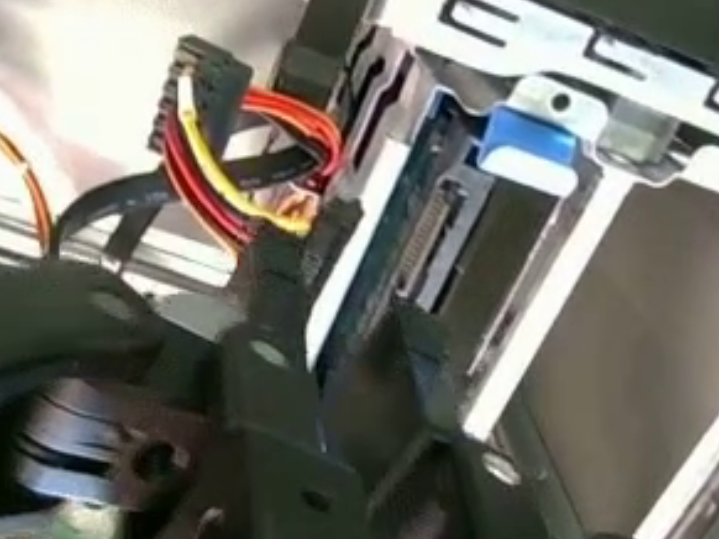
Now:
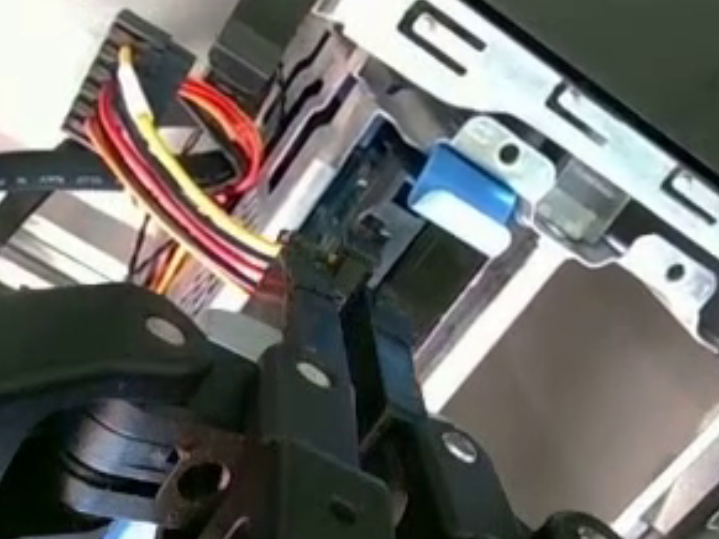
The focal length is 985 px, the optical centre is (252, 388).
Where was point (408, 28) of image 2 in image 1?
[448, 17]
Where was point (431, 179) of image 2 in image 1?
[494, 138]
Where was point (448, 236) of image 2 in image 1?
[518, 185]
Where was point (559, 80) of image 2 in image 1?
[592, 32]
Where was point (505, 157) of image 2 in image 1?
[558, 105]
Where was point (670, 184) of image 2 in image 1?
[713, 100]
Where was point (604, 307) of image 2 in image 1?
[686, 212]
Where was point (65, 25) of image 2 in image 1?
[141, 50]
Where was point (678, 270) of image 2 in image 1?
out of view
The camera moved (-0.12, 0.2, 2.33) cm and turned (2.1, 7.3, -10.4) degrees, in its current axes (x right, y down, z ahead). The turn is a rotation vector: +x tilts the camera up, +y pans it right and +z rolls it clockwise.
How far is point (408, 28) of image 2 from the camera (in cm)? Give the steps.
Match in image 1: (448, 17)
Lens distortion: small
With the camera's turn undone = (448, 17) rotated by (-2.1, -7.3, 10.4) degrees = (377, 93)
Shift in y = 93 - 28 = 65 px
Pixels from centre = 93 - 388 = -295 px
Depth = (focal length × move down - pixels from centre × move ahead) / shift = (985 × 0.2 - (-295) × 2.33) / 65 = (197 - (-687.35)) / 65 = 884.35 / 65 = 13.6 cm
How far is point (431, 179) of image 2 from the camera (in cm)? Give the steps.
Match in image 1: (494, 138)
Lens distortion: small
With the camera's turn undone = (494, 138) rotated by (-2.1, -7.3, 10.4) degrees = (400, 217)
Shift in y = 217 - 179 = 38 px
Pixels from centre = 217 - 388 = -171 px
Depth = (focal length × move down - pixels from centre × move ahead) / shift = (985 × 0.2 - (-171) × 2.33) / 38 = (197 - (-398.43)) / 38 = 595.43 / 38 = 15.7 cm
